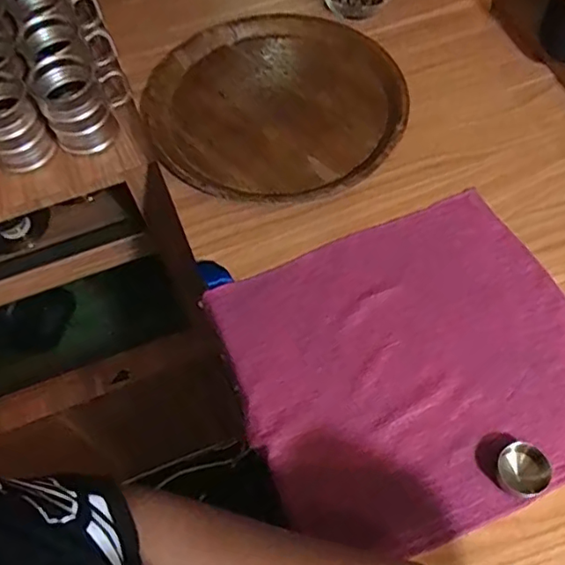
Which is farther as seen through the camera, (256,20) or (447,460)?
(256,20)

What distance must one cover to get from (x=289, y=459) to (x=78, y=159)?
0.46 m

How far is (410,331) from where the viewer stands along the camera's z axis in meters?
0.55

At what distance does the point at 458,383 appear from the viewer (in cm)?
52.4

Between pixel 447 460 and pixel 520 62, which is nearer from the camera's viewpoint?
pixel 447 460

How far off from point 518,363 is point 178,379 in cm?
69.8

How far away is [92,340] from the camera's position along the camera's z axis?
1132 millimetres

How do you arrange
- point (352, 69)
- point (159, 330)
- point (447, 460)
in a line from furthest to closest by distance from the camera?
point (159, 330) → point (352, 69) → point (447, 460)

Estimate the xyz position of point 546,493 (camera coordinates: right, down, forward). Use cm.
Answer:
(21.7, 17.3, 46.7)

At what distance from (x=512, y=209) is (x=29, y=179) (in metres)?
0.56

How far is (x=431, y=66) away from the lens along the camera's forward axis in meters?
0.71

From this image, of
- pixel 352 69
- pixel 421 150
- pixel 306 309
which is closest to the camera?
pixel 306 309

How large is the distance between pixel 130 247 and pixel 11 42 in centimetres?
28.3

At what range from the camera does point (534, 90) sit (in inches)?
27.25

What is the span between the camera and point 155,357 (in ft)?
3.56

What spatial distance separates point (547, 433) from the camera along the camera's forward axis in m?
0.49

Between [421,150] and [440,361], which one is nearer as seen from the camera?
[440,361]

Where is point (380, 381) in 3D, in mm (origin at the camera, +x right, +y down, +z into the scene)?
(89, 90, 528)

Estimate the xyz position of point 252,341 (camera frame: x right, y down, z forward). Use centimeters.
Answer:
(-2.8, 5.6, 56.2)

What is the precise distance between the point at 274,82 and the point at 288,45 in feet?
0.18

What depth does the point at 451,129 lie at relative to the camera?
658 millimetres

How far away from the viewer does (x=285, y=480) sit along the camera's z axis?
1.616 feet

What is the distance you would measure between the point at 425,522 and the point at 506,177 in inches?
14.55
